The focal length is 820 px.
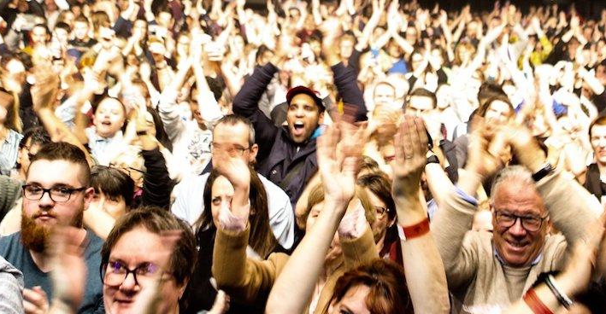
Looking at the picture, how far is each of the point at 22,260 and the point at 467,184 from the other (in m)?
1.22

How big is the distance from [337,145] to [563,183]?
0.54m

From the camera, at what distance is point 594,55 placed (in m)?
9.46

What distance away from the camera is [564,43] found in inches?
402

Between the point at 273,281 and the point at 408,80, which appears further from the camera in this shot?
the point at 408,80

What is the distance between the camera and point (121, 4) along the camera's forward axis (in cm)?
1031

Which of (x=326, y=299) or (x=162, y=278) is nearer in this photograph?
(x=162, y=278)

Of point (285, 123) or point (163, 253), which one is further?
point (285, 123)

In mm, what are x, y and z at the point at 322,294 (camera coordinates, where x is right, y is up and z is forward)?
(50, -351, 2090)

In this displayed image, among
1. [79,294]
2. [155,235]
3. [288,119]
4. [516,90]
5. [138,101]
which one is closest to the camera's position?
[79,294]

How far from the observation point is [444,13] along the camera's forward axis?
11.6m

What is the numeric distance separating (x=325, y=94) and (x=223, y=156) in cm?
398

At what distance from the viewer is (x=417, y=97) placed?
15.3 feet

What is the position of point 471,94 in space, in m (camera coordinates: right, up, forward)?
(1.31, 0.49, 6.43)

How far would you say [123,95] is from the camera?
5.21m

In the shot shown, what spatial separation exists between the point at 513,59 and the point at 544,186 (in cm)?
758

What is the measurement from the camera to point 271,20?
10.2 m

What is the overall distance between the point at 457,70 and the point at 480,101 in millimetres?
3684

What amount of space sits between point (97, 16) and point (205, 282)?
7.10 metres

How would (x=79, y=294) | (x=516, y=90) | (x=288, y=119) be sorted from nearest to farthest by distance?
(x=79, y=294) → (x=288, y=119) → (x=516, y=90)

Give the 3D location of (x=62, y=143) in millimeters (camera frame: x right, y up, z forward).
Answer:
(-713, 39, 2440)

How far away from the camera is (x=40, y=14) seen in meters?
9.28

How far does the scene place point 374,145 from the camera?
3.70 metres
